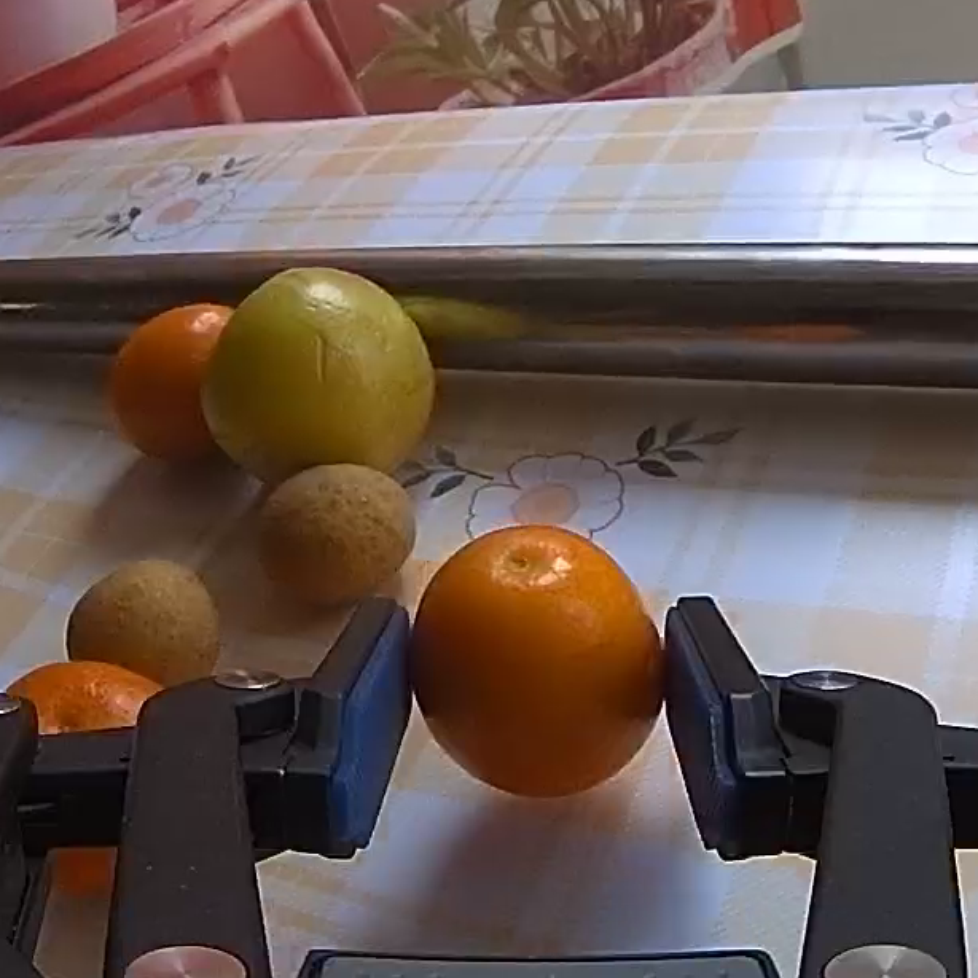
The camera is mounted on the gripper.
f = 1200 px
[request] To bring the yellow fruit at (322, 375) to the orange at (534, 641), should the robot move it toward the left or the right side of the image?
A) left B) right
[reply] B)
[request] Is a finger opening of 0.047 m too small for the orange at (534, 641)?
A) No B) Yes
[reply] A)
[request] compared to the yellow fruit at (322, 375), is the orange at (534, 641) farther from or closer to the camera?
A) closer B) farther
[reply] A)
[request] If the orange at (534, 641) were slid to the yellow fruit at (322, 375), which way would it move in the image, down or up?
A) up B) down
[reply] A)
